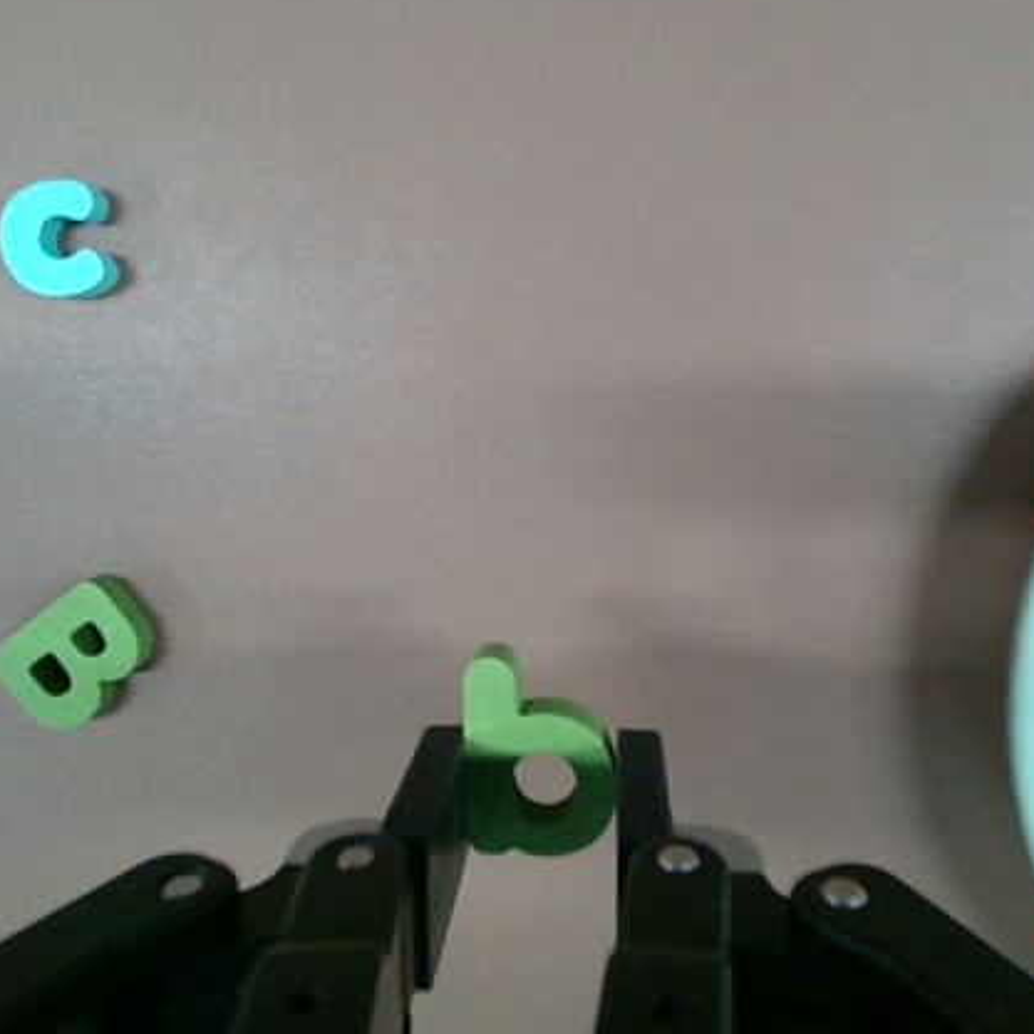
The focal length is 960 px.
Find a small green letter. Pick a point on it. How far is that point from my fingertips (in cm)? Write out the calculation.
Where the fingertips would meet: pixel (540, 813), depth ≈ 16.4 cm
Small green letter: pixel (65, 663), depth ≈ 21.0 cm
Forward = object depth - fingertip depth = 21.0 - 16.4 = 4.6 cm
Right of the fingertips ≈ -10.7 cm
Down from the fingertips ≈ -1.5 cm
Straight-line distance = √(forward² + right² + down²) = √(4.6² + (-10.7)² + (-1.5)²) = 11.7 cm
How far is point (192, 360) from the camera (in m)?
0.213
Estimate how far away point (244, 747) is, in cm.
22.0
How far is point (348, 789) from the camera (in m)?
0.221
